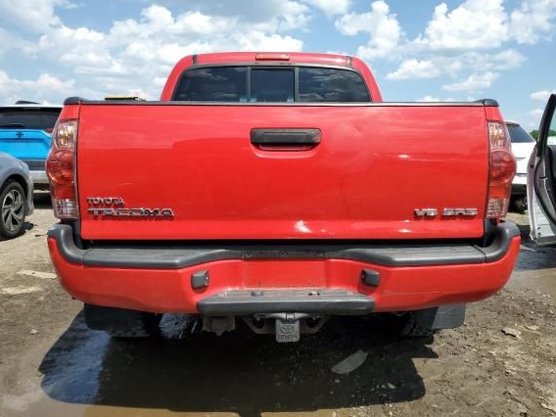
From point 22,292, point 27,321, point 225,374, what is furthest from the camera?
point 22,292

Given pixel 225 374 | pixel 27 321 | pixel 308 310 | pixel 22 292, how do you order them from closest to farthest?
pixel 308 310 → pixel 225 374 → pixel 27 321 → pixel 22 292

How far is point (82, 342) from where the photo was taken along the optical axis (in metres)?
3.36

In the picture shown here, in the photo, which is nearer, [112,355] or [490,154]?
[490,154]

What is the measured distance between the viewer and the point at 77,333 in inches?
138

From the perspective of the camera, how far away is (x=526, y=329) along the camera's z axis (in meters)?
3.63

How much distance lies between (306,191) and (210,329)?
2.95ft

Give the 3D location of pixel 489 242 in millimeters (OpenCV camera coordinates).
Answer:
(1080, 171, 2279)

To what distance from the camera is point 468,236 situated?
224 centimetres

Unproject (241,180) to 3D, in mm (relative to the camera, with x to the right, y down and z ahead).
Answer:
(-179, -136, 2152)

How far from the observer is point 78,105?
85.0 inches

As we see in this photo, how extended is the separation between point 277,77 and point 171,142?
206 cm

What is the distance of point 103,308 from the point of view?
8.65 ft

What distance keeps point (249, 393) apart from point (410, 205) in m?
1.48

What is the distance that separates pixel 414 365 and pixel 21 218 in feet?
19.6

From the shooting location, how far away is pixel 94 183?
212cm

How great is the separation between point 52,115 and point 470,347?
7958mm

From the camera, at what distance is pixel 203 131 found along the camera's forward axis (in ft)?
6.99

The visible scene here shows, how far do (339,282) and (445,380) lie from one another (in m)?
1.18

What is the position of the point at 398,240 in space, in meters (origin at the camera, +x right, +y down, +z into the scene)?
(0.61, 0.16, 2.27)

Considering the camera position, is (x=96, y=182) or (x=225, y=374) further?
(x=225, y=374)

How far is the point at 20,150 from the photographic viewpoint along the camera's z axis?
8103 mm
